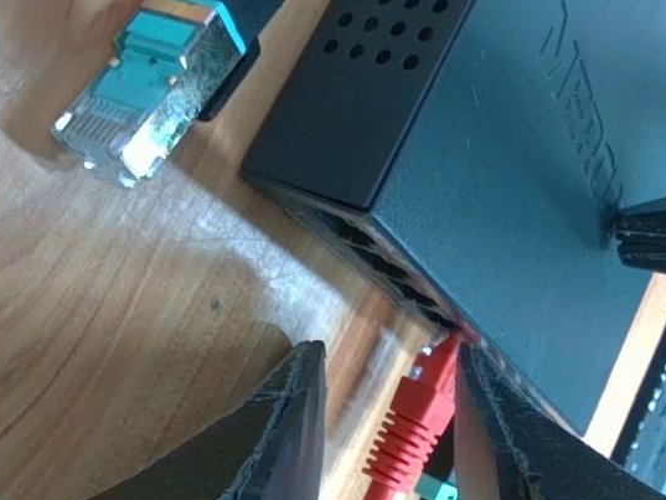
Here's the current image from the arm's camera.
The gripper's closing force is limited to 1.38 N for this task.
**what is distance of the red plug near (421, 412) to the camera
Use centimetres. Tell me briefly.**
16 centimetres or so.

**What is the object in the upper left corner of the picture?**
It is a network cable connector with a clear plastic end and teal parts inside.

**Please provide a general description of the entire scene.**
A dark box with round perforations and a row of openings along one edge rests on a wooden surface. Dark gripper fingers are positioned around a red connector at the edge of the box, while a clear and teal connector lies nearby. Another dark, pointed item touches the top of the box at the right.

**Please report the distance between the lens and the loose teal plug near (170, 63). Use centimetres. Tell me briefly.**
10 centimetres from the camera.

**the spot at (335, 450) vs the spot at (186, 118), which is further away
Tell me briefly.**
the spot at (335, 450)

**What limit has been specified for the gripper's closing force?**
1.38 N

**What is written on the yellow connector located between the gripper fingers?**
The connector between the gripper fingers is red rather than yellow, and no writing is visible on it.

